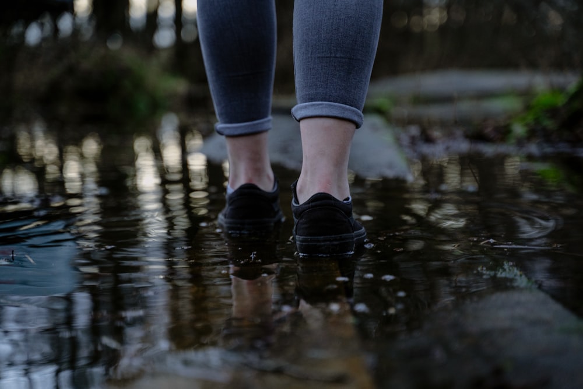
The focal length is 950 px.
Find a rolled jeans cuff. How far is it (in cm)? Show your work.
Location: (327, 111)
Edge pixels: (291, 108), (363, 116)
Span in the image = √((363 - 291)² + (116 - 108)²) = 72 px
Real span ≈ 9.4 cm
Depth = focal length · real span / span in the image = 950 · 9.4 / 72 = 124.0 cm
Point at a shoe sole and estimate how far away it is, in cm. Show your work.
Location: (329, 244)
Edge pixels: (297, 247), (364, 241)
Span in the image = √((364 - 297)² + (247 - 241)²) = 67 px
Real span ≈ 8.8 cm
Depth = focal length · real span / span in the image = 950 · 8.8 / 67 = 124.8 cm
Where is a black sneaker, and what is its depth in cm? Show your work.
Location: (325, 226)
Edge pixels: (291, 207), (361, 245)
Span in the image = √((361 - 291)² + (245 - 207)²) = 80 px
Real span ≈ 10.4 cm
Depth = focal length · real span / span in the image = 950 · 10.4 / 80 = 123.5 cm
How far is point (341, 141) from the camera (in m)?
1.238
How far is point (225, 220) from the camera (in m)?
1.433
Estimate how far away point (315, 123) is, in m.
1.236
